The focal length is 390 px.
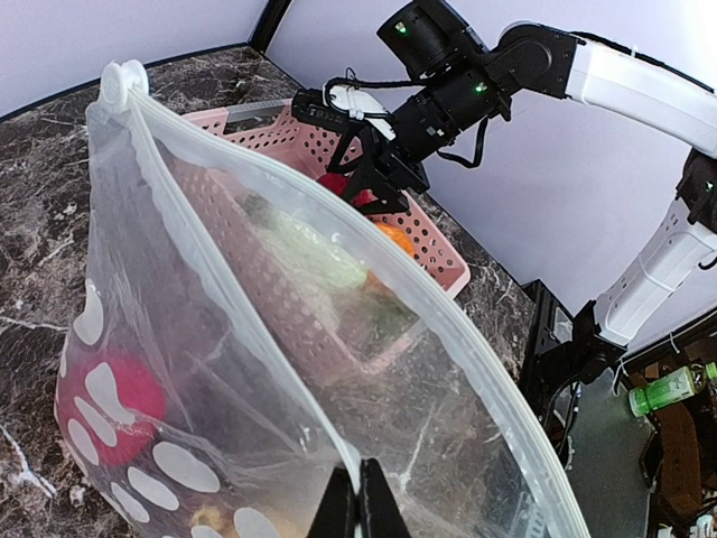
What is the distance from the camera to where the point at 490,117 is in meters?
0.32

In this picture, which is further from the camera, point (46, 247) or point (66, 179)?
point (66, 179)

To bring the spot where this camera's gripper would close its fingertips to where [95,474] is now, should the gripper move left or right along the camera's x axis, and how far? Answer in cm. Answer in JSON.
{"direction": "left", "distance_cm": 17.7}

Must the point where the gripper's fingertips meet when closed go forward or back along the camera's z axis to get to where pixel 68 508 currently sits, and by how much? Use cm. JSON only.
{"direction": "forward", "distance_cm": 9.5}

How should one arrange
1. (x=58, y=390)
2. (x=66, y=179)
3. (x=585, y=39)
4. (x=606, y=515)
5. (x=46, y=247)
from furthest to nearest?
(x=606, y=515), (x=66, y=179), (x=46, y=247), (x=585, y=39), (x=58, y=390)

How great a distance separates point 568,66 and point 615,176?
37.2 centimetres

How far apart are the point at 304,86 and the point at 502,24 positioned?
386mm

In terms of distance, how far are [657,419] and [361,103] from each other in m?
1.01

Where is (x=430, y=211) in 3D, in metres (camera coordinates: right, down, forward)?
(0.132, -0.096, 0.605)

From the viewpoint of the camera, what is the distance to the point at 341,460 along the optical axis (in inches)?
3.24

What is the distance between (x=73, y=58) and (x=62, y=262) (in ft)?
0.96

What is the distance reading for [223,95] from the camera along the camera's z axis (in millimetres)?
500

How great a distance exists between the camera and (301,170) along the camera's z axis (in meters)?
0.49

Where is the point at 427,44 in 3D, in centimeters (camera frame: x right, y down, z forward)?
(6.8, -19.6, 28.9)

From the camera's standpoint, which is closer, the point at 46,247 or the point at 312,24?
the point at 46,247

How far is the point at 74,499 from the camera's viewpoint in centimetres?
19.4

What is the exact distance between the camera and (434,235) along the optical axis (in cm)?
43.0

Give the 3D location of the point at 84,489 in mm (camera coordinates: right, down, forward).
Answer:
(-192, 158, 202)

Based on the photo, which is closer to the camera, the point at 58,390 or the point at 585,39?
the point at 58,390

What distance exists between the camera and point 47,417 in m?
0.21

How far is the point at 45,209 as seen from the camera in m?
0.29

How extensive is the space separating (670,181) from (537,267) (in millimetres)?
301

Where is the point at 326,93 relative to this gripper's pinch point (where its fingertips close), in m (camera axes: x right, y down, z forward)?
(-0.022, -0.209, 0.221)

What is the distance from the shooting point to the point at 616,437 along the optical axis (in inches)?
22.26

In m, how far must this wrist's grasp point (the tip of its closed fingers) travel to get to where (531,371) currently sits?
0.50

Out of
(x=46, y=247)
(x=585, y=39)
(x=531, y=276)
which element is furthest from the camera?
(x=531, y=276)

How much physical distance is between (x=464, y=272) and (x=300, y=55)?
524 millimetres
